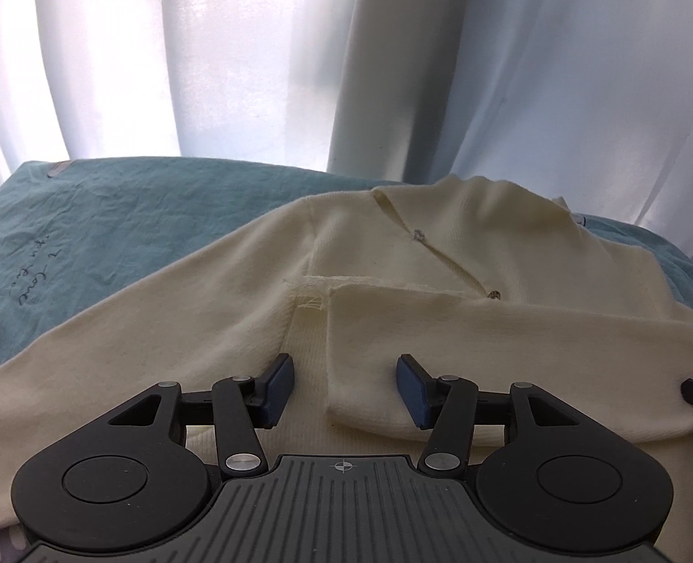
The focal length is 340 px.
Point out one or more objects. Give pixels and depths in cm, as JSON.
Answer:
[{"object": "teal bed sheet", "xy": [115, 228], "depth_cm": 21.9}]

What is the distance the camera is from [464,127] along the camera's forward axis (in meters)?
0.315

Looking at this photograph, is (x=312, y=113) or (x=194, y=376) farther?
(x=312, y=113)

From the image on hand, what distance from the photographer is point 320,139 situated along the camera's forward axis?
318 millimetres

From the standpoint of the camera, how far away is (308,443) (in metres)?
0.132

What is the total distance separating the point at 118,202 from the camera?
241 millimetres

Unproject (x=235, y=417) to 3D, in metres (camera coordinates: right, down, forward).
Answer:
(-0.028, 0.035, 0.078)

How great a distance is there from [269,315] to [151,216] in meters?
0.144

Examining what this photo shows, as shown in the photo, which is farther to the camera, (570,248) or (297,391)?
(570,248)

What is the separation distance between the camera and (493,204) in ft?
0.814

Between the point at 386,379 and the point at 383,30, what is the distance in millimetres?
264

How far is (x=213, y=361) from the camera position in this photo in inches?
6.14

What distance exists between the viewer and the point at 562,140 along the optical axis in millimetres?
309

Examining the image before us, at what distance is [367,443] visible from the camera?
0.135m

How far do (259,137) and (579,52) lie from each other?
35.7 cm

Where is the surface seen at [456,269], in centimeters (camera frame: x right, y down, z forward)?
(7.4, -0.8, 21.8)

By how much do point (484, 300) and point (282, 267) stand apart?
124mm
